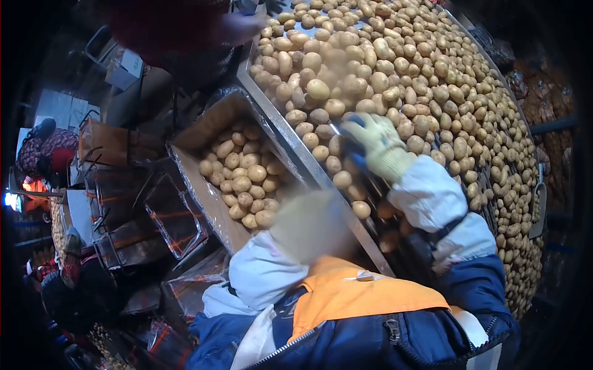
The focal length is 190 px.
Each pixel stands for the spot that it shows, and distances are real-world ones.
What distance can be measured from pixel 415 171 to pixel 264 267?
0.285m

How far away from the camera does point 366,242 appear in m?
0.371

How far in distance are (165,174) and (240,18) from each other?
0.570 meters

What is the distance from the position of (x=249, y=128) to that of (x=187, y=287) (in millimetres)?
762

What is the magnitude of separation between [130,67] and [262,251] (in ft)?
6.403

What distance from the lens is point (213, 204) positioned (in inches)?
18.84

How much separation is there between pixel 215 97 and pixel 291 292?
0.484m

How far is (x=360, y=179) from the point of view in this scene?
16.91 inches

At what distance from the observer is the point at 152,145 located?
661 mm

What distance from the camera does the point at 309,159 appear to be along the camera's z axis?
38.7 cm

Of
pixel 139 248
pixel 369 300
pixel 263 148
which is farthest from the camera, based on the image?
pixel 139 248

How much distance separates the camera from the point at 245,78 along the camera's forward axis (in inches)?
16.27

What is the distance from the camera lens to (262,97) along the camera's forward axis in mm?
405

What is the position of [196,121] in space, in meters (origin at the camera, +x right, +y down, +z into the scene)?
(-0.265, -0.159, 0.431)

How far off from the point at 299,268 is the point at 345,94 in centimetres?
38.4

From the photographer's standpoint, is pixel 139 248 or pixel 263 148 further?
pixel 139 248

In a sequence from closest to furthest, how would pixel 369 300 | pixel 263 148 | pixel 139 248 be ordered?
pixel 369 300 → pixel 263 148 → pixel 139 248

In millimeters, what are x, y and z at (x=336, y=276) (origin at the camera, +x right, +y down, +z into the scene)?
(70, 171, 304)

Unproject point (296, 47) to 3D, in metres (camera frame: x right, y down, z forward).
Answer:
(-0.001, -0.361, 0.419)

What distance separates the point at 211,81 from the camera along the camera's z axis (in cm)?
67.1

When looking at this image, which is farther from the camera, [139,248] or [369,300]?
[139,248]

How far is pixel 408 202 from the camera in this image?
284 millimetres
